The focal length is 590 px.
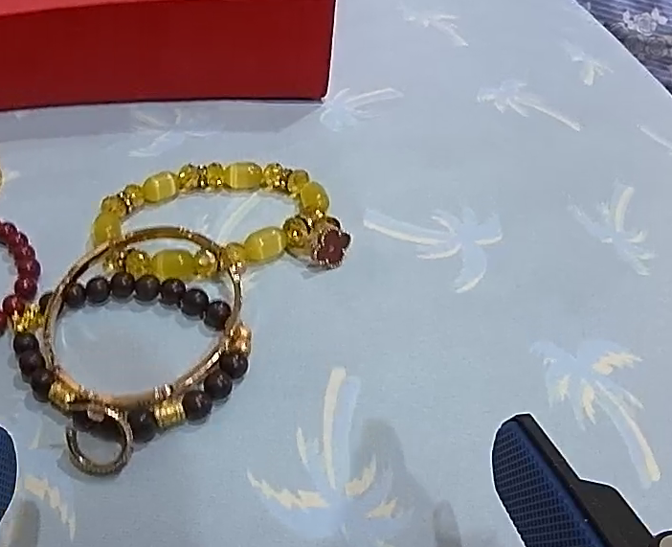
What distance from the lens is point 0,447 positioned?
0.324 feet

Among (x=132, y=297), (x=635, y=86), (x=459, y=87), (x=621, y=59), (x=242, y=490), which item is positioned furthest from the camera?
(x=621, y=59)

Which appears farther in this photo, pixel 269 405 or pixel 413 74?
pixel 413 74

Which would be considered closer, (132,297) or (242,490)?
(242,490)

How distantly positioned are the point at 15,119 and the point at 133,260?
0.118m

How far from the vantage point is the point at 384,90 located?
27.7cm

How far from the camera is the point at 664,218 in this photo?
23.4 cm

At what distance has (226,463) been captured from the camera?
14.5cm

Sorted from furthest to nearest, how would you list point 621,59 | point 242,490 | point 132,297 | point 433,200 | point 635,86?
1. point 621,59
2. point 635,86
3. point 433,200
4. point 132,297
5. point 242,490

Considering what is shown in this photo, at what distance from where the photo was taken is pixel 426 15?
349 millimetres

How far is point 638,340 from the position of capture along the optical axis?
0.611 ft

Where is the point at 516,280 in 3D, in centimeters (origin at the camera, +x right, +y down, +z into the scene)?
(6.3, 0.2, 19.9)

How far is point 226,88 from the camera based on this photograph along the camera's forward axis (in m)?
0.251

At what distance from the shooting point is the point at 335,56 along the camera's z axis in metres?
0.298

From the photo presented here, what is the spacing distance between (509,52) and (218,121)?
18.6 centimetres

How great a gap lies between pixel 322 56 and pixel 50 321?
0.158 meters

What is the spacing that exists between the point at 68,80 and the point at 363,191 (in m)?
0.140

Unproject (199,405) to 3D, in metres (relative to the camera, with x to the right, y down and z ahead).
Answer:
(-0.036, 0.035, 0.152)

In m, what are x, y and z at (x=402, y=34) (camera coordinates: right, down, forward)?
(0.042, -0.138, 0.325)

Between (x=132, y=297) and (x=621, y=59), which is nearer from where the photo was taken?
(x=132, y=297)

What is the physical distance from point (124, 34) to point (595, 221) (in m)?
0.210

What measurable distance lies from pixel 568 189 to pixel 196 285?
159 mm

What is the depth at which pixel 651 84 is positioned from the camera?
33.2 cm
